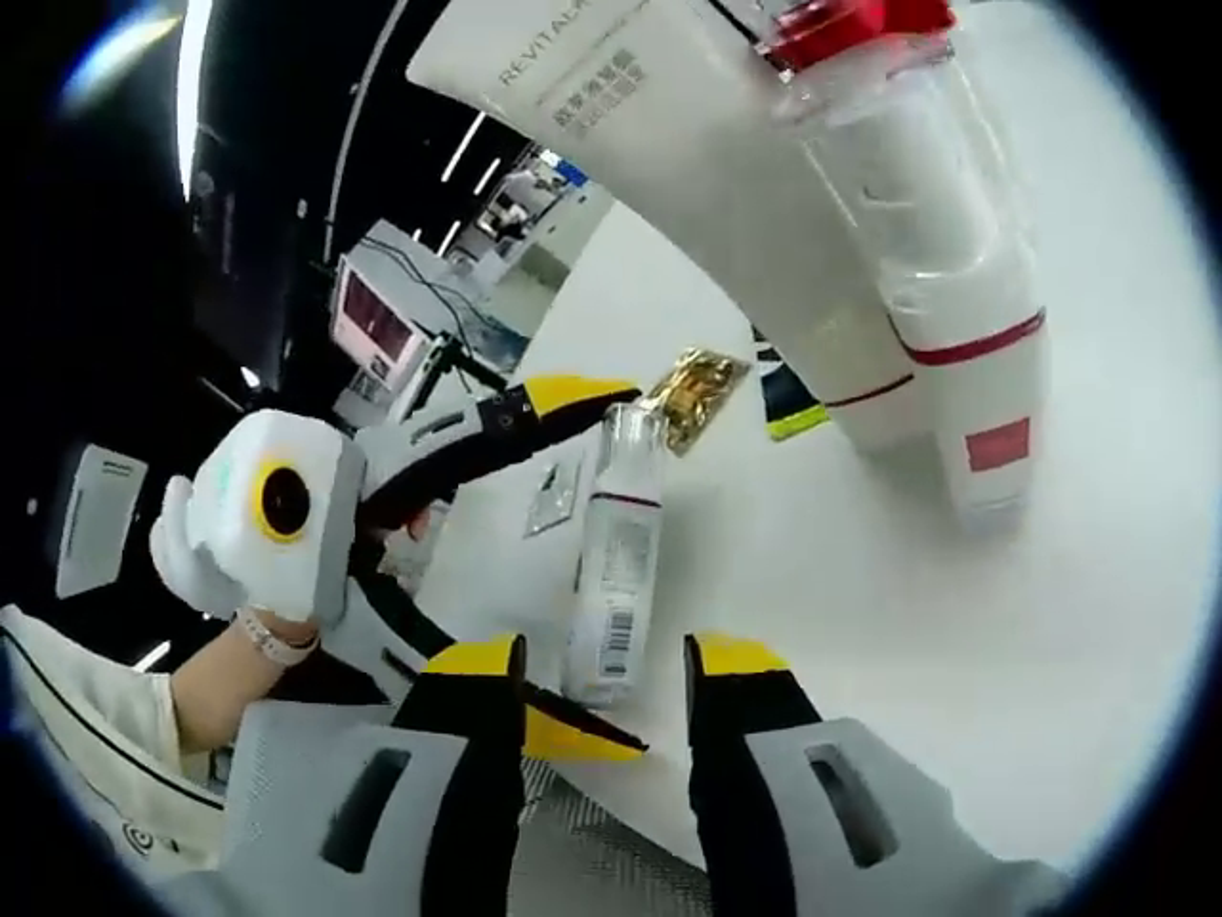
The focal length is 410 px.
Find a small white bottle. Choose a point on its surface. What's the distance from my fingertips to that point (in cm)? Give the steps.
Where the fingertips would meet: pixel (638, 625), depth ≈ 12.8 cm
Small white bottle: pixel (617, 568), depth ≈ 14.3 cm
Forward = object depth - fingertip depth = 14.3 - 12.8 = 1.5 cm
Right of the fingertips ≈ -0.7 cm
Down from the fingertips ≈ -1.6 cm
Total distance = √(forward² + right² + down²) = √(1.5² + (-0.7)² + (-1.6)²) = 2.3 cm
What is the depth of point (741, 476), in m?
0.173
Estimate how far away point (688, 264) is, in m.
0.331
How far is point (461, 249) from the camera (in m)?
4.621
